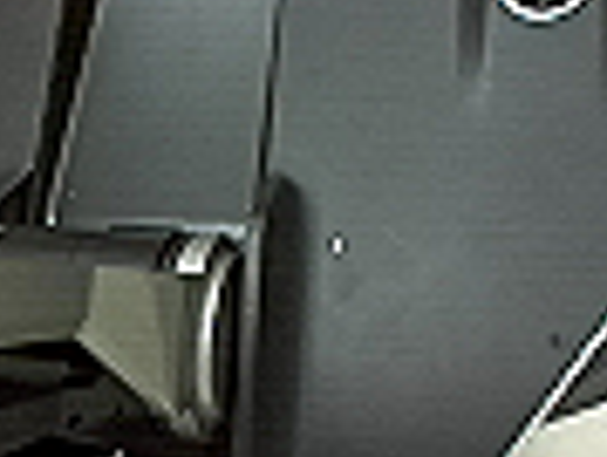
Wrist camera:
Question: Depth of the surface at 494,283 from the viewer (centimeters)?
Answer: around 40cm

Question: Is it the case that the surface at 71,323 is closer to the camera than the surface at 576,3?
Answer: yes

Question: How far away from the viewer does the surface at 385,310 sit (centimeters)?
Answer: around 41cm

Question: How far away from the viewer does the surface at 392,453 sit (centimeters)?
Answer: around 39cm

Question: From the camera, how far is the surface at 535,126 (centimeters)?
Answer: around 42cm

Question: I want to know how far the surface at 412,173 is from the camera. [centimeters]
Answer: around 42cm

Question: Q: distance between the surface at 535,126 and the surface at 392,453 (centimeters)?
Answer: around 23cm

